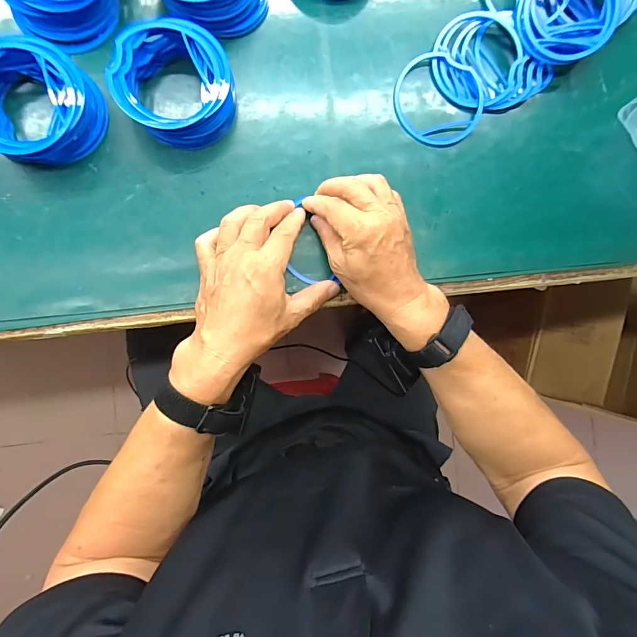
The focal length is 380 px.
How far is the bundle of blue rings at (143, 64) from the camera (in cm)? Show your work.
Opposite edges: (170, 17), (171, 146)
Real size ≈ 11.8 cm
Size in pixels = sqrt((171 - 170)^2 + (146 - 17)^2) = 129 px
Distance = focal length * real size / size in pixels = 380 * 11.8 / 129 = 34.8 cm
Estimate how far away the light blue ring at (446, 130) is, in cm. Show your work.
Opposite edges: (437, 51), (437, 148)
Real size ≈ 10.0 cm
Size in pixels = 148 - 51 = 97 px
Distance = focal length * real size / size in pixels = 380 * 10.0 / 97 = 39.2 cm
